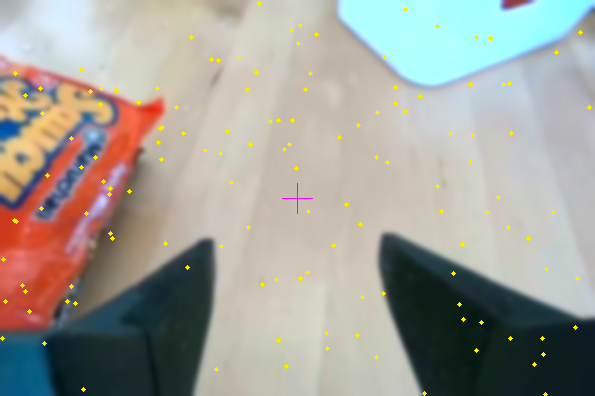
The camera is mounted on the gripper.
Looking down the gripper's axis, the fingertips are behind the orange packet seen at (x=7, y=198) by 0.032 metres.
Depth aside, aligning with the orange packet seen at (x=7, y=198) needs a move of 0.108 metres to the left and 0.007 metres up.
